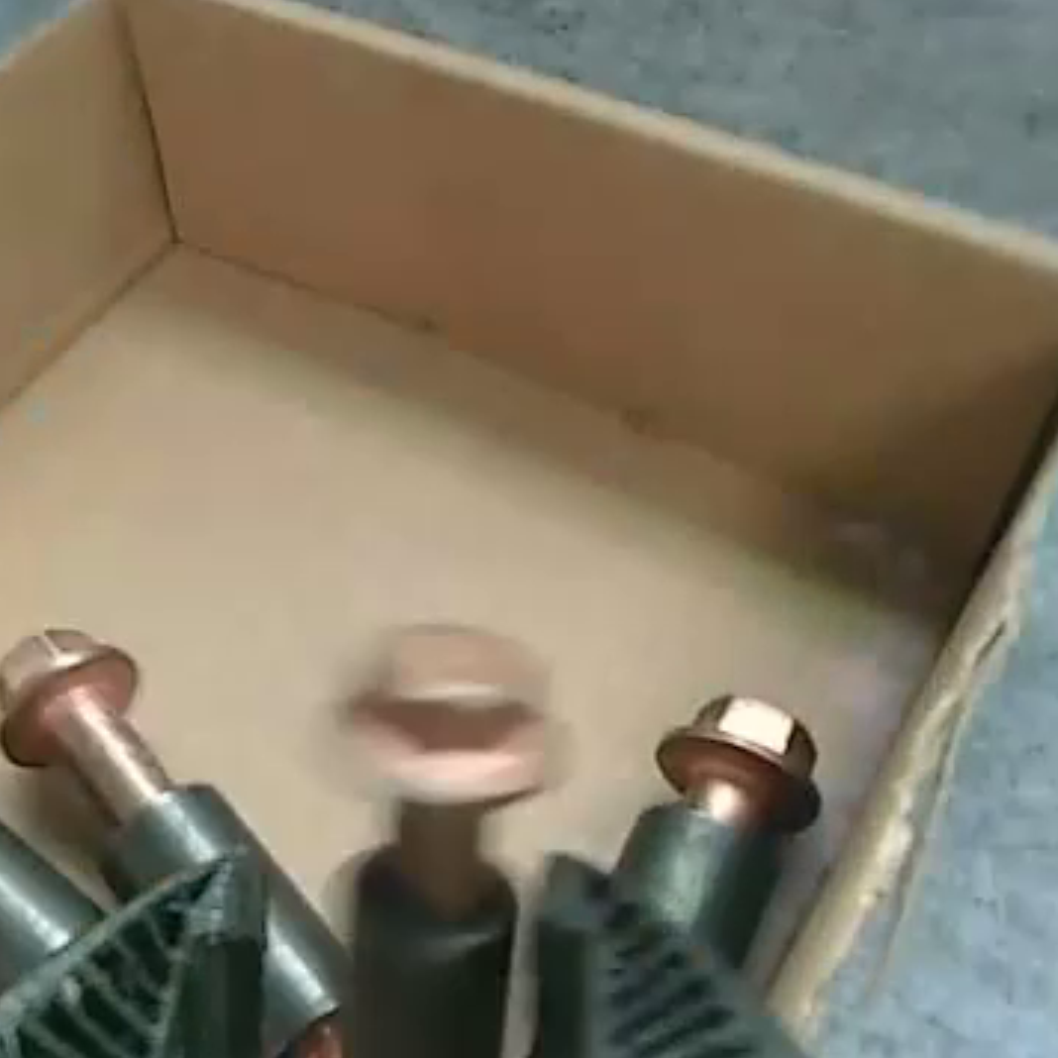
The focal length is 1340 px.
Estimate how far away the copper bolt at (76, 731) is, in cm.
17.7
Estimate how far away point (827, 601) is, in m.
0.192
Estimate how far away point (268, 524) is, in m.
0.207
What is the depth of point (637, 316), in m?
0.195
